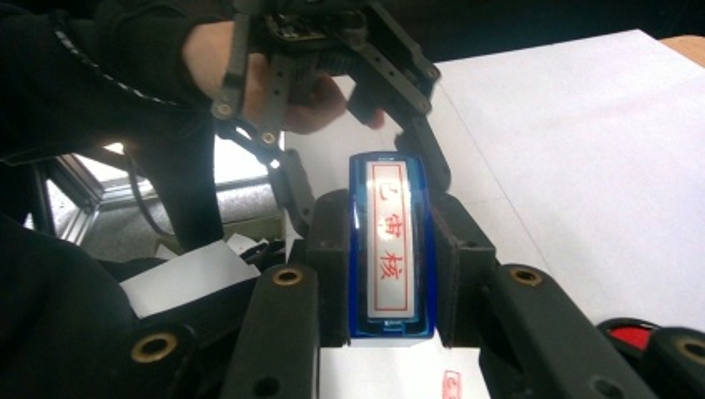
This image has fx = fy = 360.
depth of pixel (501,77) (meters): 0.446
point-to-point distance pixel (569,258)–pixel (611,286) (meters): 0.032
nearer item, pixel (611,286) vs pixel (273,115): pixel (273,115)
front-most of pixel (39,364), pixel (310,275): pixel (310,275)
